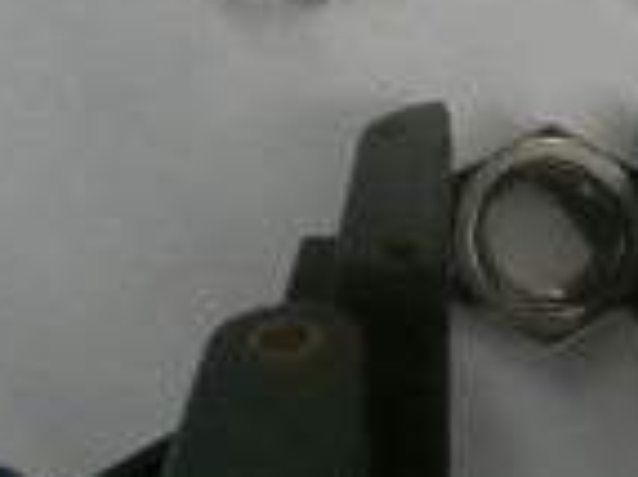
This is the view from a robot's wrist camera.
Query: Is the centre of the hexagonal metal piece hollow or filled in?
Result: Hollow
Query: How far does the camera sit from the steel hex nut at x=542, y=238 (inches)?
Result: Approximately 4.2 inches.
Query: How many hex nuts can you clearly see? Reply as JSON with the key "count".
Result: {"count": 1}
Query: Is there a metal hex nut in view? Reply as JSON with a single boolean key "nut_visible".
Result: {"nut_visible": true}
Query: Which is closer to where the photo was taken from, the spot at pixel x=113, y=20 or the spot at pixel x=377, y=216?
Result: The spot at pixel x=377, y=216.
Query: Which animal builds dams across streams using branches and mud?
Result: Beavers build dams across streams using branches and mud.
